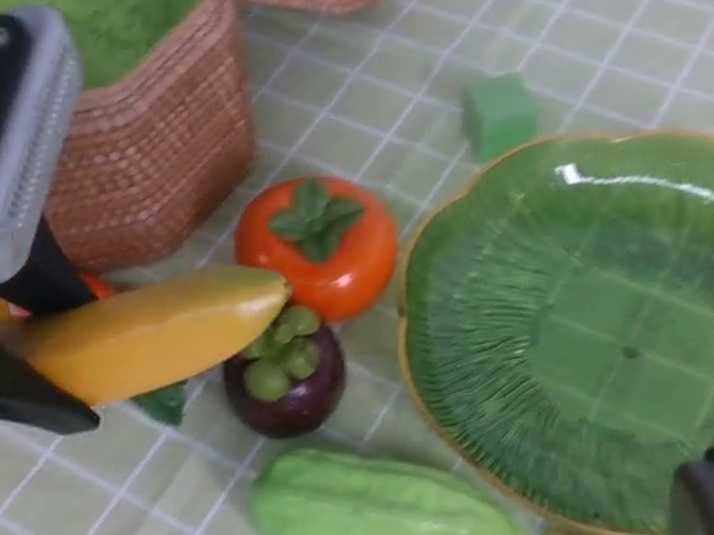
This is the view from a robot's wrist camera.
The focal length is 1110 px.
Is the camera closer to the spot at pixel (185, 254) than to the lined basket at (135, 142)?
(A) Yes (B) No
B
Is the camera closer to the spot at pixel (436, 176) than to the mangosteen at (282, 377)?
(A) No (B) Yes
A
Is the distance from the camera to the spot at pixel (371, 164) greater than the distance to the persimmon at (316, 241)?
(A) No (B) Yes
B
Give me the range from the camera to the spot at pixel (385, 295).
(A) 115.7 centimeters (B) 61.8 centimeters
B
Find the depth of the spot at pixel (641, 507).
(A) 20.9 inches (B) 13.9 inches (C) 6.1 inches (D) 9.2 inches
A
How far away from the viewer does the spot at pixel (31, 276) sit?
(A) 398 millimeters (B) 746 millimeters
A
